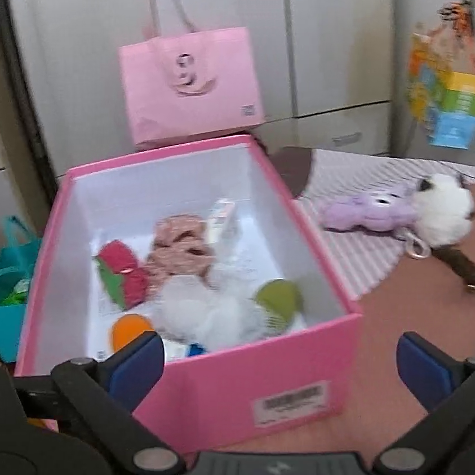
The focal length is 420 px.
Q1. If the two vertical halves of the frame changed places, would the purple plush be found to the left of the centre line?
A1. Yes.

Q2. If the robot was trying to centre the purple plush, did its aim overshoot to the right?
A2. No.

